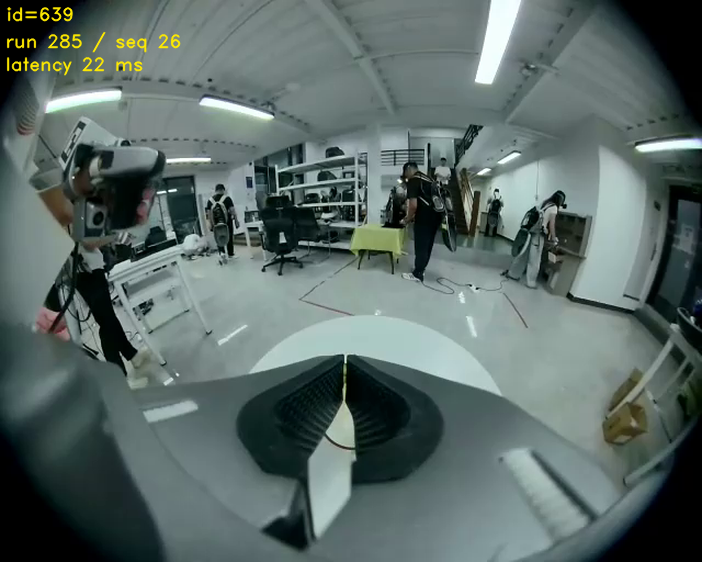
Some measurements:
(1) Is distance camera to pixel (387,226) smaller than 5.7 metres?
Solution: Yes.
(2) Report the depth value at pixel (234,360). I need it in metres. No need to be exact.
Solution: Relative to the camera, pixel (234,360) sits at a depth of 1.1 metres.
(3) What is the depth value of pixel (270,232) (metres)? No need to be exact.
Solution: The camera's distance to pixel (270,232) comes out to 2.3 metres.
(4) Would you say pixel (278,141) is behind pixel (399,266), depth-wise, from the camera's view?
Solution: Yes.
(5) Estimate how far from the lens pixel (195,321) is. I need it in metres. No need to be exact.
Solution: The distance from the camera to pixel (195,321) is 1.5 metres.
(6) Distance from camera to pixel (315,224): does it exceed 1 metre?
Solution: Yes.
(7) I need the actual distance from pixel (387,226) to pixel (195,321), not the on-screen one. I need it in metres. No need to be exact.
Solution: The straight-line distance between pixel (387,226) and pixel (195,321) is 2.9 metres.
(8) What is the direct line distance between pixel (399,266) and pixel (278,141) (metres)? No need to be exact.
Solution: Pixel (399,266) and pixel (278,141) are 4.6 metres apart.
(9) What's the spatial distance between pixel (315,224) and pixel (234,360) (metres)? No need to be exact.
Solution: Measured in 3D, the distance from pixel (315,224) to pixel (234,360) is 2.4 metres.
